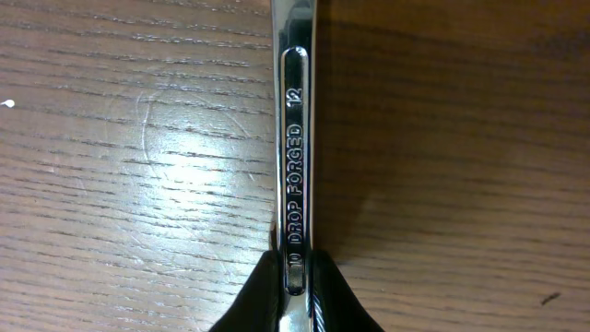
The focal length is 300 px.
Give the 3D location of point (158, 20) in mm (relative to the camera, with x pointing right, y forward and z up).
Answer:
(-33, 74, 36)

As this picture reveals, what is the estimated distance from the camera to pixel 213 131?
0.274ft

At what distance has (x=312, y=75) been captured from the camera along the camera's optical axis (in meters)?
0.07

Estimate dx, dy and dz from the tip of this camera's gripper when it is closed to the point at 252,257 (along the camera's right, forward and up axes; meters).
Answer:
(-0.013, 0.005, 0.004)

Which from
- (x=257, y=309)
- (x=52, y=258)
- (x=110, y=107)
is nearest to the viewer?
(x=257, y=309)

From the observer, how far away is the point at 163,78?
0.08m

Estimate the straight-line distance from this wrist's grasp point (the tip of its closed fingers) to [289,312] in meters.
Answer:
0.01

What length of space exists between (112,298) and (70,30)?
0.09m

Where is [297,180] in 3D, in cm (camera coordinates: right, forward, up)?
(0.1, 8.2, -0.4)

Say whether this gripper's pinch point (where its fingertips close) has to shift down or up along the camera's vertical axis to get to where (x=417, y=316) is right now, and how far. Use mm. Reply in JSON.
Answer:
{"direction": "down", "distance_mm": 18}

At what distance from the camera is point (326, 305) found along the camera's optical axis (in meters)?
0.06

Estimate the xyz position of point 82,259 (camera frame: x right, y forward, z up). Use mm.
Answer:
(-76, 107, -34)

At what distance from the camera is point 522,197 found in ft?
0.27

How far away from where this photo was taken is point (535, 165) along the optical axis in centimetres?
7.9

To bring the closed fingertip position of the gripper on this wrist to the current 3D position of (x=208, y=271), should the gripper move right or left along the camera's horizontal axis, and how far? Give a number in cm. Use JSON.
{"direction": "left", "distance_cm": 2.9}

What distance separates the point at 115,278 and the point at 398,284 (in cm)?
10.1

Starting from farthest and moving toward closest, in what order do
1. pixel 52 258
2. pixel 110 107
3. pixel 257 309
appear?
pixel 52 258 > pixel 110 107 > pixel 257 309

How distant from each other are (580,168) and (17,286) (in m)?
0.19

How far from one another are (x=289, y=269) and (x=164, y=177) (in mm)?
47

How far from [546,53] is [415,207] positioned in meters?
0.05

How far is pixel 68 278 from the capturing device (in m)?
0.11

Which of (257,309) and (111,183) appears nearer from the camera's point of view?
(257,309)

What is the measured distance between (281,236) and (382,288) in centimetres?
4.0

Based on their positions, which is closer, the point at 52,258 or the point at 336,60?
the point at 336,60

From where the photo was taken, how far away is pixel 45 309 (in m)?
0.12

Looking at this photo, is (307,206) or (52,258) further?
(52,258)

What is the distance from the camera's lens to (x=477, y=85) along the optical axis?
73 millimetres
